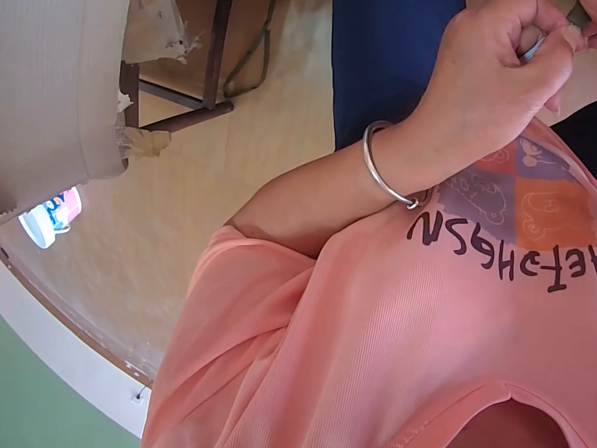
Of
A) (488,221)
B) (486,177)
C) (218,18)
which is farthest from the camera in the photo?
(218,18)

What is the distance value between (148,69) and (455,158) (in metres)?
0.988

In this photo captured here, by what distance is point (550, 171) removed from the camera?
221mm

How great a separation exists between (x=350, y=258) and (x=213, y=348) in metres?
0.094

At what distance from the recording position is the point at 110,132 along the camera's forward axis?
1.156 ft

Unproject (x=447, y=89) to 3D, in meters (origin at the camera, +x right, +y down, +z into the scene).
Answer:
(0.071, -0.066, 0.152)

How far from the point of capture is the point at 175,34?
0.360 meters

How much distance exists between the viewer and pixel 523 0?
118 mm

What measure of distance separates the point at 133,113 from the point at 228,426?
1.932ft

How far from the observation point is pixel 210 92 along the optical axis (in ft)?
2.557

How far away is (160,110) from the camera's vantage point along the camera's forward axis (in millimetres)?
971

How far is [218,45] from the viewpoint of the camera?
0.700 m

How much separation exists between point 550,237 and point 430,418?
14.7 centimetres

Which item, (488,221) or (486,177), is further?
(486,177)

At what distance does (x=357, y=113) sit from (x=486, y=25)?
232 mm

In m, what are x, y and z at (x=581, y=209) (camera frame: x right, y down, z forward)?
(0.201, -0.006, 0.193)

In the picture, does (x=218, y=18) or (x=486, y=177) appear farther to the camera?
(x=218, y=18)

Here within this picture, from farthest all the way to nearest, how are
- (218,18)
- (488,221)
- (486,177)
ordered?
(218,18), (486,177), (488,221)

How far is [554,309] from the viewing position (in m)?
0.160

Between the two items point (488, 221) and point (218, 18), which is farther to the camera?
point (218, 18)

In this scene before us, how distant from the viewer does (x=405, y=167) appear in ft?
0.609

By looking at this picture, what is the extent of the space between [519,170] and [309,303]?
0.629 ft

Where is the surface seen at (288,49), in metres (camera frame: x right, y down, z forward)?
(-0.038, -0.402, 0.750)
